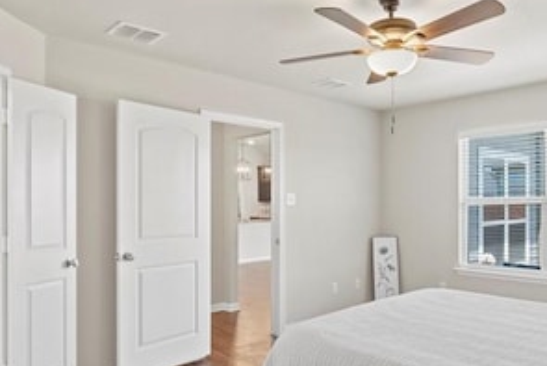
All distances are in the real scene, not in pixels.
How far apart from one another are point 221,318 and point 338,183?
6.87 ft

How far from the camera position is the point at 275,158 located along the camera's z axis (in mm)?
4935

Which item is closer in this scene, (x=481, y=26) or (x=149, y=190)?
(x=481, y=26)

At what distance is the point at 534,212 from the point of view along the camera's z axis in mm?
4667

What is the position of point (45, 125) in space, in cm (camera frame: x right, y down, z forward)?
(-146, -36, 326)

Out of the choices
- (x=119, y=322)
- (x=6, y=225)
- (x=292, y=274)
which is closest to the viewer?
(x=6, y=225)

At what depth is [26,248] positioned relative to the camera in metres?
3.09

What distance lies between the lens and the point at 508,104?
475cm

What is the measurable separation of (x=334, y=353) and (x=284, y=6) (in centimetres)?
196

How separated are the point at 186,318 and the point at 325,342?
2233 mm

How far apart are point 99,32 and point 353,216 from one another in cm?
337

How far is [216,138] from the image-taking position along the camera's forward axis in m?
6.17

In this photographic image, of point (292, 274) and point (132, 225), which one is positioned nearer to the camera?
point (132, 225)

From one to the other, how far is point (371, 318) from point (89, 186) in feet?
7.61

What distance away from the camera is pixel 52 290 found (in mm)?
3257

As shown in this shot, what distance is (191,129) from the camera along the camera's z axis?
4121 millimetres

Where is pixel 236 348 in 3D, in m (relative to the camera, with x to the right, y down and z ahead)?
(-0.33, 1.56, 4.48)

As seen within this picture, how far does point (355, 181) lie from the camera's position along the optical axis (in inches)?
223

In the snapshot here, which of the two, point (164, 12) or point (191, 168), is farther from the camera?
point (191, 168)

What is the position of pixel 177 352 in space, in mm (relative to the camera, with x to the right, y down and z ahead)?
(-769, 1388, 3944)

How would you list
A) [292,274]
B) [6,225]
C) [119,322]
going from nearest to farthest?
[6,225] → [119,322] → [292,274]

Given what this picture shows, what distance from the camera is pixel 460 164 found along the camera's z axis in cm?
515

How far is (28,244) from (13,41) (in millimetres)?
1276
